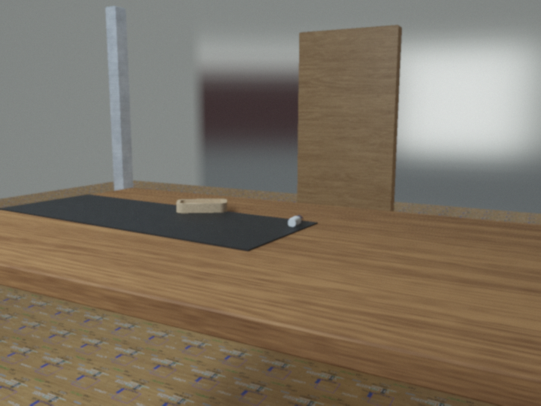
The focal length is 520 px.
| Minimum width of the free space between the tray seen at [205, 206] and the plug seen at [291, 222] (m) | 0.154 |
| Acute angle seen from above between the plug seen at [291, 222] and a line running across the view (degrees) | 67 |
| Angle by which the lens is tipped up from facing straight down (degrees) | 80 |
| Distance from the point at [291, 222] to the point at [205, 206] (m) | 0.192 |
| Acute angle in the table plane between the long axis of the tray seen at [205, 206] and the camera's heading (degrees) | 84 |
